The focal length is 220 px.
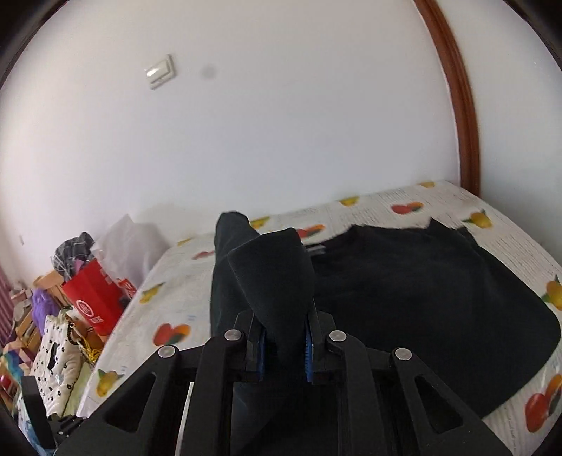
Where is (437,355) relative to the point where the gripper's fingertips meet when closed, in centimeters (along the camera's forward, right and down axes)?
(1.2, 14.1, 7.1)

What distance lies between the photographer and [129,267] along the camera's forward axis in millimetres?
544

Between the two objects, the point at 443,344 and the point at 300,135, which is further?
the point at 300,135

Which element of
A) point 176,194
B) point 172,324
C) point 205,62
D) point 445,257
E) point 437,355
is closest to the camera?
point 437,355

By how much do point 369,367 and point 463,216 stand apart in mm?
444

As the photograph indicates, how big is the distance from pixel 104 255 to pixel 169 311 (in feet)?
1.256

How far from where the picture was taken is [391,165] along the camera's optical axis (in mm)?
500

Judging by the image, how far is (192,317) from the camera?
315 millimetres

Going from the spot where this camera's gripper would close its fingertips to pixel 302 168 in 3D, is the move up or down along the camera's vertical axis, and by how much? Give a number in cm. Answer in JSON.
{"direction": "up", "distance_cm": 21.3}

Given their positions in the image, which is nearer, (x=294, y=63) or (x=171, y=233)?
(x=294, y=63)

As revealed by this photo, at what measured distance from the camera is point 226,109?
453mm

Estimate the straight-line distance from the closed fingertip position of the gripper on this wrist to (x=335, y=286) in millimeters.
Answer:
151

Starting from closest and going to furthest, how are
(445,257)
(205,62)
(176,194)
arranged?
1. (445,257)
2. (205,62)
3. (176,194)

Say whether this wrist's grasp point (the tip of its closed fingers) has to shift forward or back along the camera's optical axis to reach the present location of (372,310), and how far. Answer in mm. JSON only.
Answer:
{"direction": "forward", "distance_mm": 87}

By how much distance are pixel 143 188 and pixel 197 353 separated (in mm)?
661

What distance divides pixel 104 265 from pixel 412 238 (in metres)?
0.813

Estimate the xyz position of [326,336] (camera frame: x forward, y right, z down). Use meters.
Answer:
(0.078, 0.016, 0.038)

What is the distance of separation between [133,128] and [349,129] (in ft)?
1.993

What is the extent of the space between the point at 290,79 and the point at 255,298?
1.697 ft

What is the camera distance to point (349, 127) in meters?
0.465

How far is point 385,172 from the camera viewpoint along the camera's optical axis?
51.1cm

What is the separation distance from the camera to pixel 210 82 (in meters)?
0.415

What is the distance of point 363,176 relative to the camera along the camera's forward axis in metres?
0.521

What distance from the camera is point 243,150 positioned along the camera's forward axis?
19.86 inches

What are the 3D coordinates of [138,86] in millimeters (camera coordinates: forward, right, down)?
(398, -422, -440)

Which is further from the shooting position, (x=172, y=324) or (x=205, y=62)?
(x=205, y=62)

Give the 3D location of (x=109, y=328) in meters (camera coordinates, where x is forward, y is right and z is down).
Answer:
(0.536, -0.629, 0.319)
